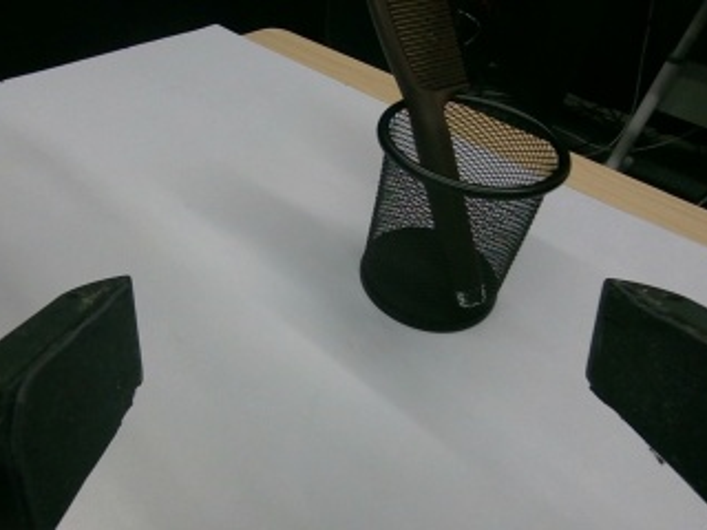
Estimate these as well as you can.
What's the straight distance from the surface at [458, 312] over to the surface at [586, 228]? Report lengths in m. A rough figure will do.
Around 0.15 meters, point to point.
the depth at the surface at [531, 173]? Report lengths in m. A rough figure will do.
Somewhere near 0.25 meters.
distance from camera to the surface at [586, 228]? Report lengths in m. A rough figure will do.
0.35 meters or so.
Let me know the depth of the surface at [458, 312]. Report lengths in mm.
It's 264 millimeters away.
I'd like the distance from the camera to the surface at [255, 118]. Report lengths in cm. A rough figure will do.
Looks like 41 centimeters.
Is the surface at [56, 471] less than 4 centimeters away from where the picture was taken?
no
